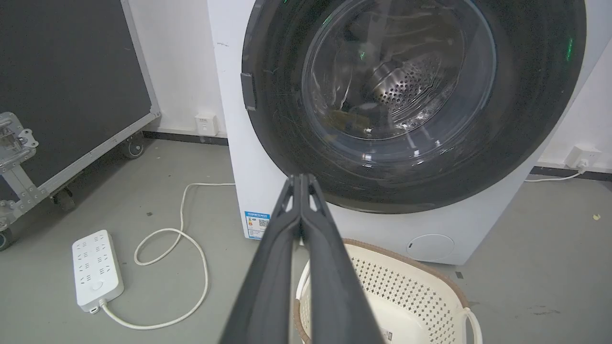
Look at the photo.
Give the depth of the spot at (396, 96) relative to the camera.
Roughly 43.2 cm.
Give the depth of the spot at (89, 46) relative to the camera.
Roughly 74.5 cm.
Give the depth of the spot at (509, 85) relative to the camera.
Roughly 33.1 cm.
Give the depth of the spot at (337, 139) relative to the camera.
Roughly 48.6 cm.
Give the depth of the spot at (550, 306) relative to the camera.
Roughly 55.2 cm.
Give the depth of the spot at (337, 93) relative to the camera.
Roughly 44.2 cm.
